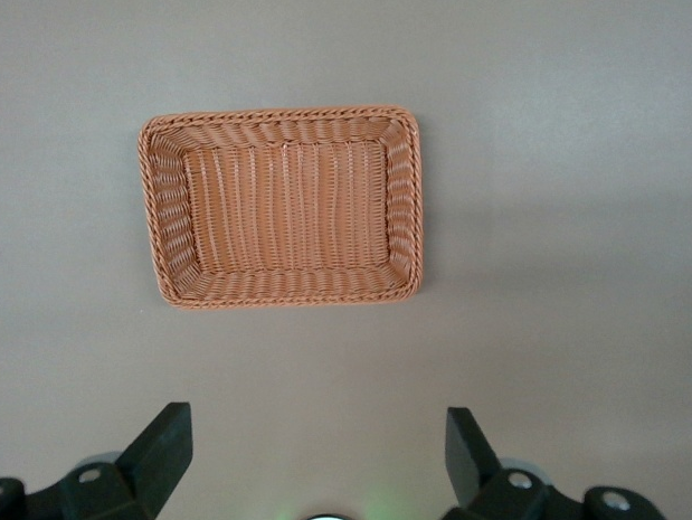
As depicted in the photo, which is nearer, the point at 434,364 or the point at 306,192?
the point at 306,192

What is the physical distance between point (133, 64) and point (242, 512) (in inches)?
27.34

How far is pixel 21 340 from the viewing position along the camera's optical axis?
641 mm

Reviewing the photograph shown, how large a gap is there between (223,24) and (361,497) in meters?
0.729

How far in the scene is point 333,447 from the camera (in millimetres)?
680

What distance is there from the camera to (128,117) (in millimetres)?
582

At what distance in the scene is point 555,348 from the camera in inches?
25.58

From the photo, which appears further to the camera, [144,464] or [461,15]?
[461,15]

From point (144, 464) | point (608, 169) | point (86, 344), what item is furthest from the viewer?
point (86, 344)

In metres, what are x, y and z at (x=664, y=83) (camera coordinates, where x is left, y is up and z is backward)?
(-0.427, 0.237, -0.578)

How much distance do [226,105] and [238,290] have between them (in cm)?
24.8

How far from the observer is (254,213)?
603mm

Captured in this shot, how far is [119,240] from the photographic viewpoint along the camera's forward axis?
0.614 m

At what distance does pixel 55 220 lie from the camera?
607 mm

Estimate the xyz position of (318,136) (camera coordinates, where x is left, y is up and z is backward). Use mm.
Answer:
(36, 161, -570)

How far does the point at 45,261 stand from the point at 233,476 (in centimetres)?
43.4

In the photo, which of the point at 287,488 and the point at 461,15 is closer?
the point at 461,15

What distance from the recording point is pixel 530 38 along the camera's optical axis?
567 millimetres

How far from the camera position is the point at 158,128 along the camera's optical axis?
52.6 centimetres

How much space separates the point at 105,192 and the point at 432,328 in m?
0.503

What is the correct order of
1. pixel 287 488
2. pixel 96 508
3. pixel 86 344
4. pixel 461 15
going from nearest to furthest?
pixel 96 508 → pixel 461 15 → pixel 86 344 → pixel 287 488

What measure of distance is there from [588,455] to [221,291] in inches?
24.73

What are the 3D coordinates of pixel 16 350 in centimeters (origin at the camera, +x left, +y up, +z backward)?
(49.6, -13.6, -64.4)
